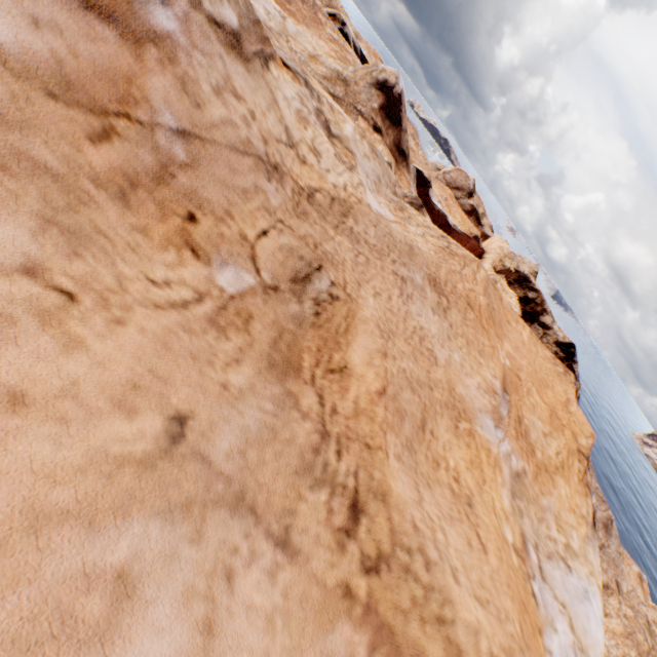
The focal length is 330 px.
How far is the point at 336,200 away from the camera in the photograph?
741 cm

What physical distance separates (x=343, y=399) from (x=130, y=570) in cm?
332

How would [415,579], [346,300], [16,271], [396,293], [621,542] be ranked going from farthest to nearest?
1. [621,542]
2. [396,293]
3. [346,300]
4. [415,579]
5. [16,271]

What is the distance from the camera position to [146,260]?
11.4 ft

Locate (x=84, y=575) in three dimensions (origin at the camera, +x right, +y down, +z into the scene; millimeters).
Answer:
(-1356, 1373, 1827)

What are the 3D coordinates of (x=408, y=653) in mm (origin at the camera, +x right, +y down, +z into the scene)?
(785, 3205, 3240)

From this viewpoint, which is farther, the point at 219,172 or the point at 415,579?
the point at 219,172

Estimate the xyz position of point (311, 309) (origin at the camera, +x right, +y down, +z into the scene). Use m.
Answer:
(-0.29, -0.32, 5.58)

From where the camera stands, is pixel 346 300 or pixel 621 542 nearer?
pixel 346 300

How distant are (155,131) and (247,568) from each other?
484cm

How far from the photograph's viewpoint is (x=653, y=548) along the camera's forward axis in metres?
64.4

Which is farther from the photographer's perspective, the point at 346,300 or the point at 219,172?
the point at 346,300

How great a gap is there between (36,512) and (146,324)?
64.9 inches

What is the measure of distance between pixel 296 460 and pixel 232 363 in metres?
1.37

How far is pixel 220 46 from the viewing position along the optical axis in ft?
17.3

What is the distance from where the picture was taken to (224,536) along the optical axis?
110 inches

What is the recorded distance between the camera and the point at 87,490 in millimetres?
2008

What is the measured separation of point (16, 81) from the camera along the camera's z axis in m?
2.75

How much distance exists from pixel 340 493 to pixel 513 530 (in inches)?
171

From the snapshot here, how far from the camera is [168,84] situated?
13.9 feet

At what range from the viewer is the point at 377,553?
3.76 m

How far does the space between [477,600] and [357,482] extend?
6.40 feet

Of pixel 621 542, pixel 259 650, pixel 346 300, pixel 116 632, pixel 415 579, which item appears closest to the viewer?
pixel 116 632
